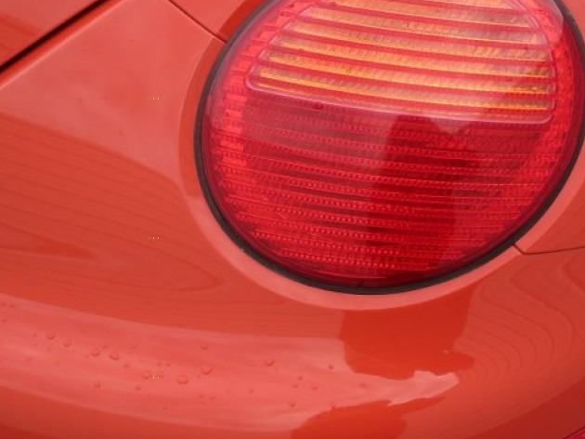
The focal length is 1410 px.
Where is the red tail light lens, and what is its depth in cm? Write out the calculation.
Position in the image: (393, 118)
Endpoints: (213, 201), (575, 35)
Size in the image = sqrt((575 - 213)^2 + (201 - 35)^2) = 398 px
Real size: about 21.0 cm
Distance = focal length * real size / size in the image = 1410 * 21.0 / 398 = 74.4 cm
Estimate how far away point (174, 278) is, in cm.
74.4
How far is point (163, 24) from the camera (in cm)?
72.8
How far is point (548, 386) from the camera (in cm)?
78.4
